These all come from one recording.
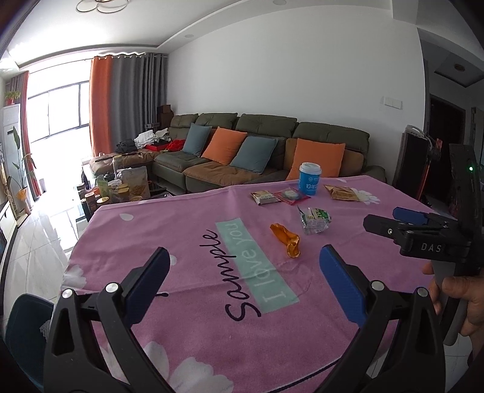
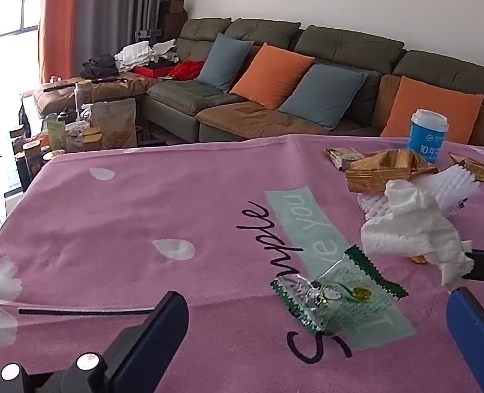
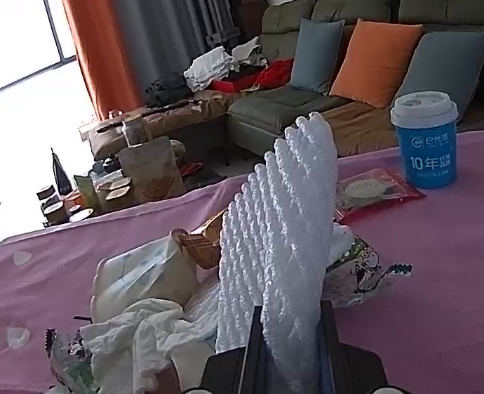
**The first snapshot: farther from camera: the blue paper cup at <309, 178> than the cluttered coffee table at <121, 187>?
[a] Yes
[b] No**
[b] No

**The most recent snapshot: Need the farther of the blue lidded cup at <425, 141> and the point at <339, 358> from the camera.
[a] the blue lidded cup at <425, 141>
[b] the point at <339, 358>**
[a] the blue lidded cup at <425, 141>

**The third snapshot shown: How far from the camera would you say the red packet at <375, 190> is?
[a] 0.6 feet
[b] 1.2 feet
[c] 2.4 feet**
[b] 1.2 feet

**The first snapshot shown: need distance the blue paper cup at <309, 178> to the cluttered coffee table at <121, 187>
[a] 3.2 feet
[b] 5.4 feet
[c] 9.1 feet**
[a] 3.2 feet

